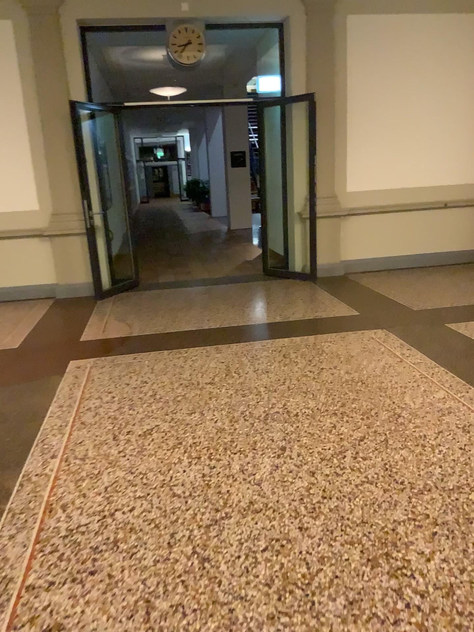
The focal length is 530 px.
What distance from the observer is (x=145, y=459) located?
274cm

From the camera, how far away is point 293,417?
312cm

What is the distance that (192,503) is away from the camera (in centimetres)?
236

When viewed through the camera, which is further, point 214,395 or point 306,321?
point 306,321

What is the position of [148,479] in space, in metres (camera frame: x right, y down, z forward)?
(-0.43, 0.83, 2.56)

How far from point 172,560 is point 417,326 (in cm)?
327

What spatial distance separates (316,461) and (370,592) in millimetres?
849

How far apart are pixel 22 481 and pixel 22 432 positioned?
553mm

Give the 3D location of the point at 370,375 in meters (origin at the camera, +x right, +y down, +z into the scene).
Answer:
(0.93, 0.46, 3.65)

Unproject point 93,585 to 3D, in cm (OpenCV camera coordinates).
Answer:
(-52, 101, 192)

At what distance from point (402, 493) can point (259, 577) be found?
2.64ft

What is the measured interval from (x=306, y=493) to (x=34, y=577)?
3.81 feet

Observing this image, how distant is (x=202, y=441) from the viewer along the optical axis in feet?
9.48

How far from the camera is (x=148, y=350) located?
440 cm

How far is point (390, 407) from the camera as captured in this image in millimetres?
3160

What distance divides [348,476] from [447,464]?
50 centimetres

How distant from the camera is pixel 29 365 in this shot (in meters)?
4.18

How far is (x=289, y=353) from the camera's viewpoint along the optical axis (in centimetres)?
419

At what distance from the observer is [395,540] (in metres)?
2.06
